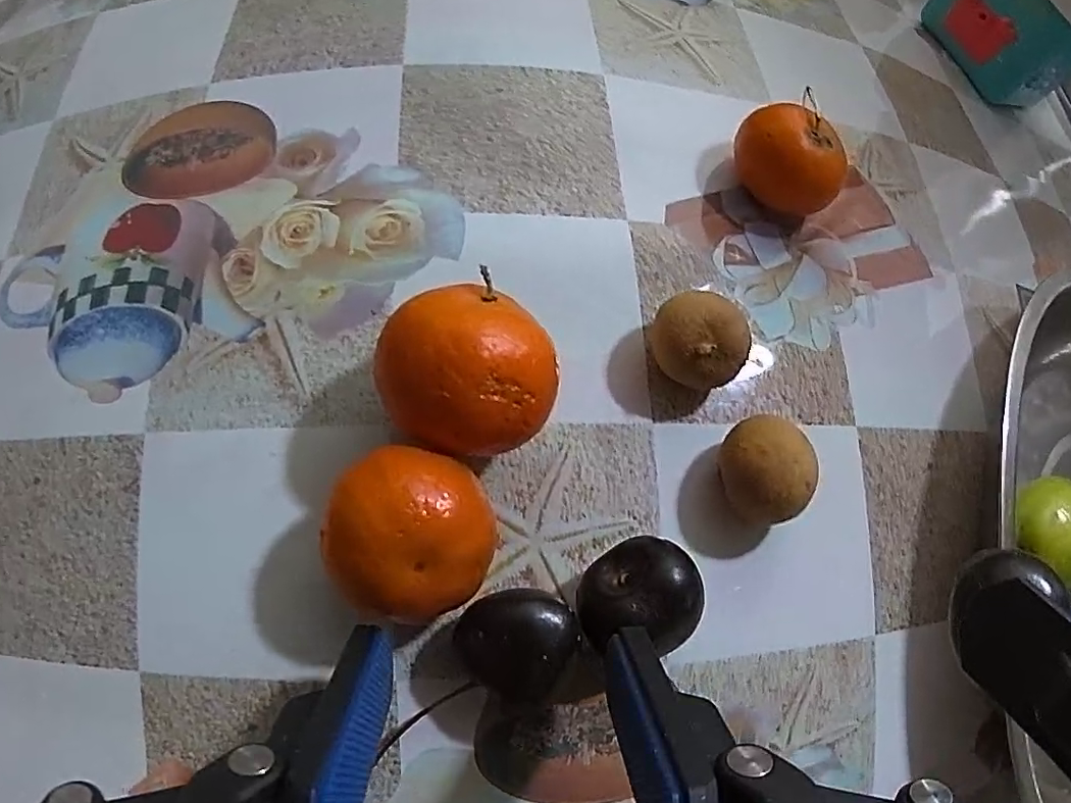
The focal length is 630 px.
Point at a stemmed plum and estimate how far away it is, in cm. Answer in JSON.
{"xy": [518, 642], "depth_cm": 12.4}
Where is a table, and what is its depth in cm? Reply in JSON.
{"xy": [53, 514], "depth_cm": 13.7}
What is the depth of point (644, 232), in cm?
16.5
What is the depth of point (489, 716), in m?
0.139
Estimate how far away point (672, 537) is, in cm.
15.1
